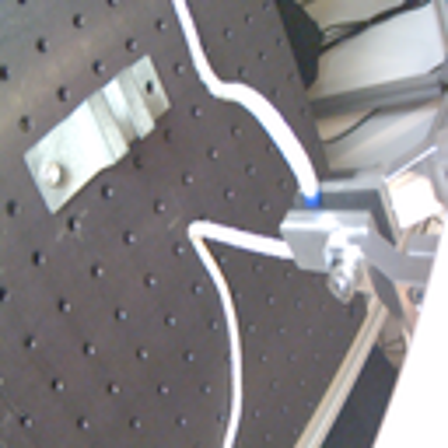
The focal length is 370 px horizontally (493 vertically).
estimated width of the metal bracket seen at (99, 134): 3.4cm
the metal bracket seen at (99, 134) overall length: 8.8cm
